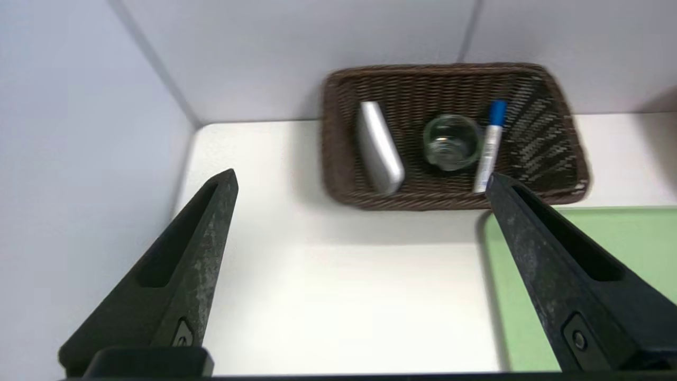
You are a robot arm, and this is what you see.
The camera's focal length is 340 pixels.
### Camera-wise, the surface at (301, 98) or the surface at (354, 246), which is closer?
surface at (354, 246)

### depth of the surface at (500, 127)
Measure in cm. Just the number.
46.8

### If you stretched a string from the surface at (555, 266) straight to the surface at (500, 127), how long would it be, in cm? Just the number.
43.4

